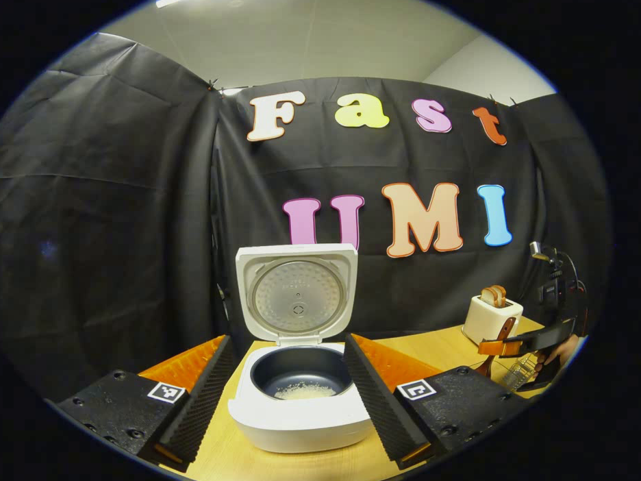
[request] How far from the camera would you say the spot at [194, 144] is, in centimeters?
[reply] 72.6 cm.
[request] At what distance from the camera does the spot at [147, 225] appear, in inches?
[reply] 19.6 in.
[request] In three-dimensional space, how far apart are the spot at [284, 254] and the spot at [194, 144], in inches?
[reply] 29.2 in.
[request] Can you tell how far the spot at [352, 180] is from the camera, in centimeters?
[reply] 84.6 cm.
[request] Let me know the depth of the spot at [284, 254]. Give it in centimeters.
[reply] 39.5 cm.
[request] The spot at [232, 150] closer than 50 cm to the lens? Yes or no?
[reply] No.
